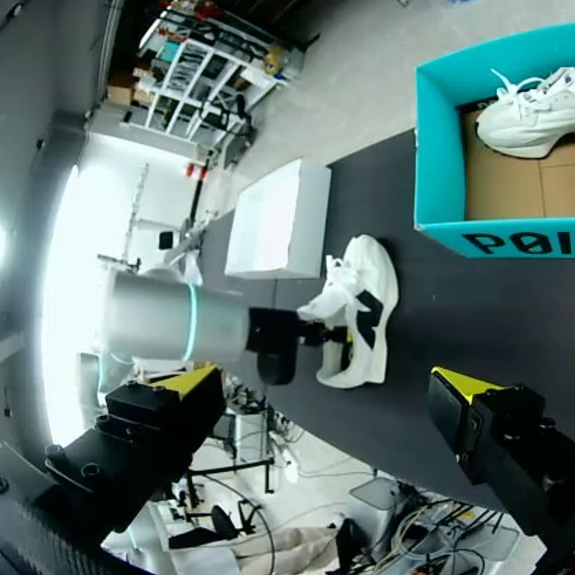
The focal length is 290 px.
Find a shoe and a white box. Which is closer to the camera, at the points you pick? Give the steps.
Shoe: at (357, 299), depth: about 50.4 cm
White box: at (277, 231), depth: about 88.9 cm
Depths: 50.4 < 88.9
Closer: shoe
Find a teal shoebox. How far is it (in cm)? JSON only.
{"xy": [457, 80], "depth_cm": 37.2}
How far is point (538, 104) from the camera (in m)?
0.267
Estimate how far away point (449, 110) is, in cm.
42.5
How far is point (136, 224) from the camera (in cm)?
333.6
